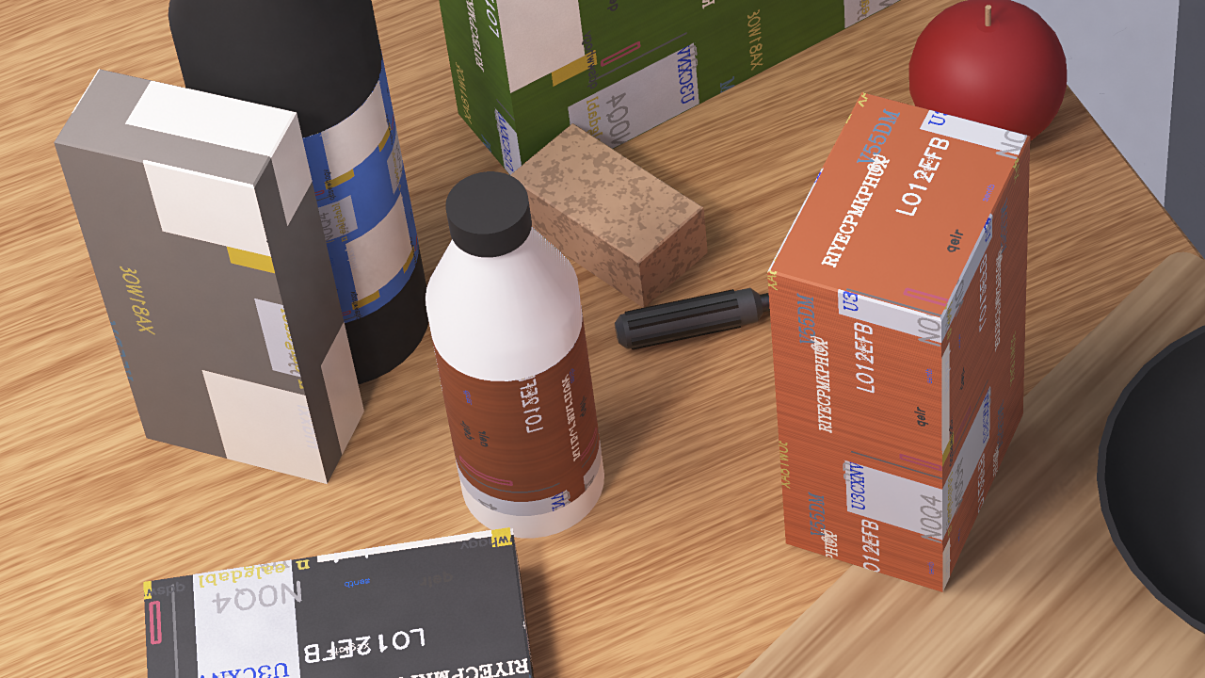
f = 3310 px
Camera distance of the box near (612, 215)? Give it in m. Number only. 1.36
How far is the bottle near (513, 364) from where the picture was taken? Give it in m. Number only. 1.22
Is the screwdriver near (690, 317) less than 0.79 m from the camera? No
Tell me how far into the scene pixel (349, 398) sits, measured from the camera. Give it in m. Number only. 1.33
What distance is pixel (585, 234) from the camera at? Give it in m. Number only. 1.37
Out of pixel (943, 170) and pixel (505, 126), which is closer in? pixel (943, 170)
